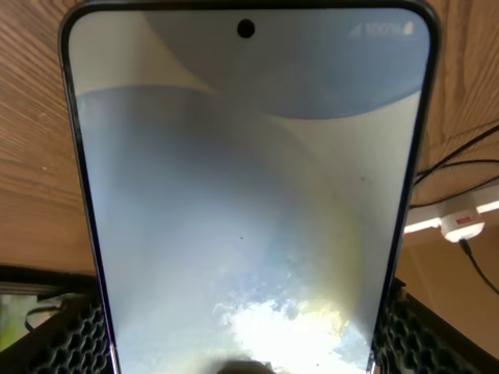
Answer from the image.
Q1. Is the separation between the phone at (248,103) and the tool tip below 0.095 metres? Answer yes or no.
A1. yes

